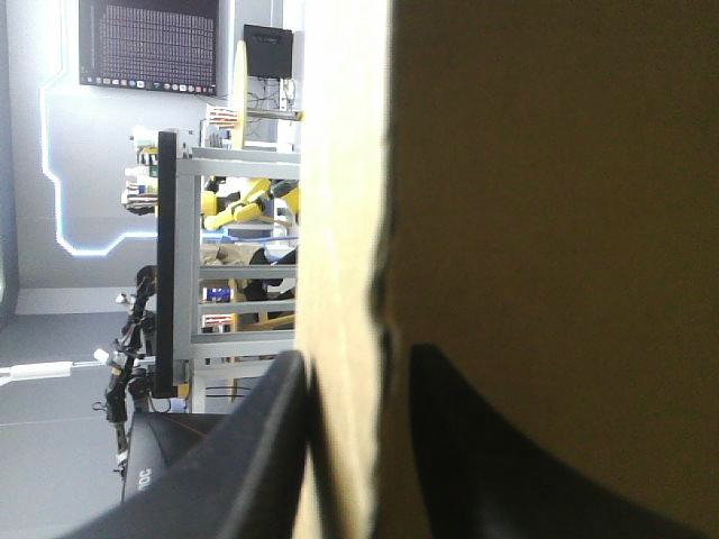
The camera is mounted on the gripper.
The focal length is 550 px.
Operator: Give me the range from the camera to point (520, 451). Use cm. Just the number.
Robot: 7.7
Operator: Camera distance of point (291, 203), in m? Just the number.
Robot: 3.317
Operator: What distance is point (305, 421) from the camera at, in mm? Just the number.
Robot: 106
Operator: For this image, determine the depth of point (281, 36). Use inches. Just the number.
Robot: 191.7
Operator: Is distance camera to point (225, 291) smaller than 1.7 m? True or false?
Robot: False
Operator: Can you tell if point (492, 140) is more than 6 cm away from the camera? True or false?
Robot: True
